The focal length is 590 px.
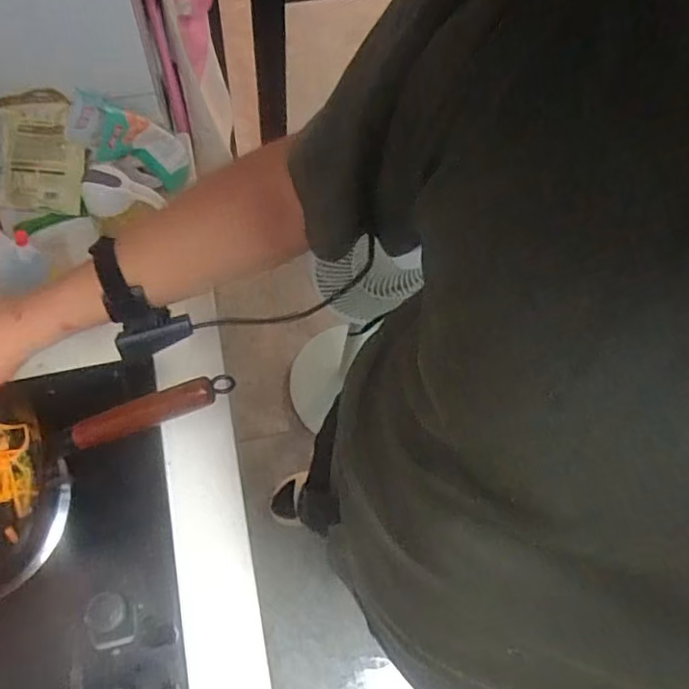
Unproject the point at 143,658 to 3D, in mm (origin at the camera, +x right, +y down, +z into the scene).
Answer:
(-235, 360, 690)

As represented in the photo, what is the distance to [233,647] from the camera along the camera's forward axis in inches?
28.18

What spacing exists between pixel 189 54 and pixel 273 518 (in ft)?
3.735

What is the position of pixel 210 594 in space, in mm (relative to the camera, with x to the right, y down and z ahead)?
(-167, 302, 731)

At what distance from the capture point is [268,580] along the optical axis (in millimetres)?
1520

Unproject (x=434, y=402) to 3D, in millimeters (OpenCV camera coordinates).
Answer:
(43, 27, 295)

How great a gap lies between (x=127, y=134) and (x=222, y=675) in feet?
2.461

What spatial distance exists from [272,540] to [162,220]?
4.055 feet

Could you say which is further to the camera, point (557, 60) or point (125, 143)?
point (125, 143)

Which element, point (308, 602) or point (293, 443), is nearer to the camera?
point (308, 602)

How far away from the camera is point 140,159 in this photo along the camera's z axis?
3.056 ft

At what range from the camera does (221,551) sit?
0.749 m

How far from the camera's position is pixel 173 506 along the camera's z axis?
76.0 cm

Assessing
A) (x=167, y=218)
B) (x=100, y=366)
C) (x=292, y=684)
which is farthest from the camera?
(x=292, y=684)

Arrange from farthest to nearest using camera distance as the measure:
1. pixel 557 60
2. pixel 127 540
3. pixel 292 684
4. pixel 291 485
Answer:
pixel 291 485, pixel 292 684, pixel 127 540, pixel 557 60

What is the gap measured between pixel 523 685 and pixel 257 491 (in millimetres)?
1331

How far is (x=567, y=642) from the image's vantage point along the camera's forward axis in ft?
0.936

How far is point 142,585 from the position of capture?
721mm

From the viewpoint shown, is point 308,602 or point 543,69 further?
point 308,602

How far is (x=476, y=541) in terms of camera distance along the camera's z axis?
0.310 metres

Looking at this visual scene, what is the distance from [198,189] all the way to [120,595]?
1.665 ft

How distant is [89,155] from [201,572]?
641mm

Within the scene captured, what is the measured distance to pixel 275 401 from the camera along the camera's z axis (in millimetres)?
1733
